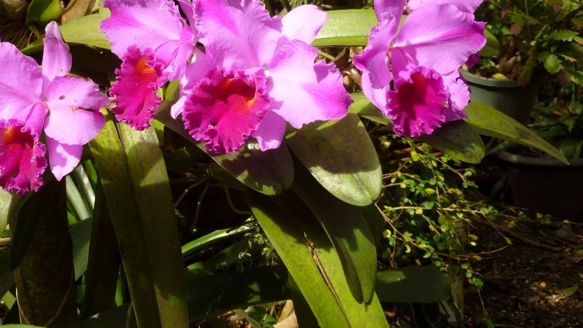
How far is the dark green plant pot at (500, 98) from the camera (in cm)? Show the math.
Opposite edges: (462, 74), (536, 86)
Actual size ≈ 27.5 cm
Size in the image = sqrt((536 - 462)^2 + (86 - 74)^2) = 75 px
Focal length ≈ 580 px
Depth = focal length * actual size / size in the image = 580 * 27.5 / 75 = 212.7 cm
